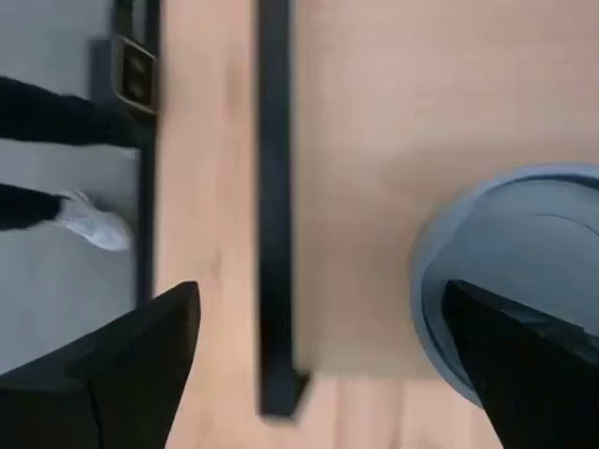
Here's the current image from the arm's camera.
Q: Between the point at (431, 291) and the point at (461, 429), which is at greater depth?
A: The point at (461, 429)
Q: 6.4cm — is the point at (538, 99) closer than that to the camera? True or false?
A: False
Q: Checking: how far is the point at (219, 159) from my camera right now? Use centimetres.
A: 30cm
Q: Compared with the point at (265, 124), is the point at (343, 410) farther from the camera? True or false?
A: True
Q: What's the z-distance of the point at (266, 349) from the camera? Use centimetres.
A: 11cm
Q: Find the distance between the point at (431, 291) and the point at (219, 159). Use centimetres.
A: 22cm
